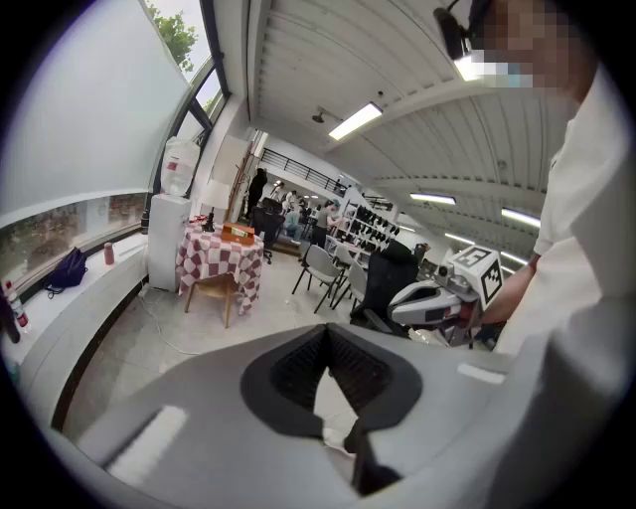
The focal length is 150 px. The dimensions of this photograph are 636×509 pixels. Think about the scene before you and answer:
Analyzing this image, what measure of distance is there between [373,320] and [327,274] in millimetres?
896

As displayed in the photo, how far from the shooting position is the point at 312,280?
2.616m

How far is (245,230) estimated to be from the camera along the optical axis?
1.113 meters

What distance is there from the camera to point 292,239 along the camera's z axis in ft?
13.438

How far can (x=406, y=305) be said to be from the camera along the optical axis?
184 mm

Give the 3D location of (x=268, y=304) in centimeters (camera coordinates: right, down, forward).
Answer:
(-57.3, 59.3, 157.2)

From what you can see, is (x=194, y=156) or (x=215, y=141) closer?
(x=194, y=156)

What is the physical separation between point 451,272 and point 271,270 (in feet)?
7.928

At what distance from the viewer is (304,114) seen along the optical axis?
90.94 inches

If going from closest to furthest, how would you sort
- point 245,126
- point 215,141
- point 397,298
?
point 397,298 < point 215,141 < point 245,126

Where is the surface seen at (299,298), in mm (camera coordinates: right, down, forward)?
(-272, 625, 1926)

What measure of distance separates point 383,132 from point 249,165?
2.545m

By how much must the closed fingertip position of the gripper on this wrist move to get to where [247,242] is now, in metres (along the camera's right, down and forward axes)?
(-0.525, -0.123, 0.900)

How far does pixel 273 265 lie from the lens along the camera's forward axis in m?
2.610

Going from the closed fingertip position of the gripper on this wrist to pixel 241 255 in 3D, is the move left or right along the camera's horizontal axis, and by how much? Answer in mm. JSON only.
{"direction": "left", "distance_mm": 517}

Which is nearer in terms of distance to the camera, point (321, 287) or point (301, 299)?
point (301, 299)

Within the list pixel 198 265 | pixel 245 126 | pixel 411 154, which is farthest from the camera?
pixel 245 126

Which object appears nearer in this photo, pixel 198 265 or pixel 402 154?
pixel 198 265

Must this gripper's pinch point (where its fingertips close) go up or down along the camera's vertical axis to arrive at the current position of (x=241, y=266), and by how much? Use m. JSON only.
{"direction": "down", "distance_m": 0.050}

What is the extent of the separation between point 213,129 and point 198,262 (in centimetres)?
236.0

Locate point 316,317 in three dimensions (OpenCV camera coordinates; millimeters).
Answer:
(-42, 778, 1677)

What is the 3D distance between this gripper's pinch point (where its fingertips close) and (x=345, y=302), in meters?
2.322

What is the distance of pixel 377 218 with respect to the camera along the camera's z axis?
4.119m

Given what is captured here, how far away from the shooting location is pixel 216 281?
1.055m

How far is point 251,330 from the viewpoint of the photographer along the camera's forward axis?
3.751 feet

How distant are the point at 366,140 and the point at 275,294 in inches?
124.16

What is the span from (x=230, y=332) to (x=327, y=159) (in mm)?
4204
